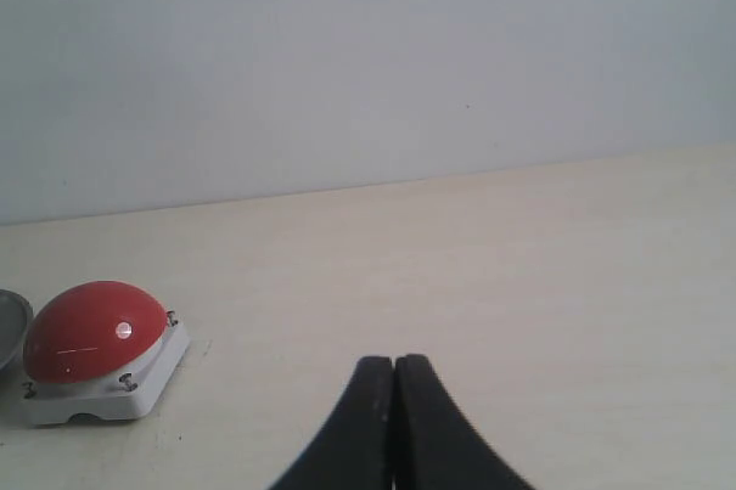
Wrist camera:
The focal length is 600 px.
Relative to the gripper, the red button near (95, 331) is on the left.
Ignoring sideways offset, the red button near (95, 331) is ahead of the fingertips along the gripper's axis by 0.242 m.
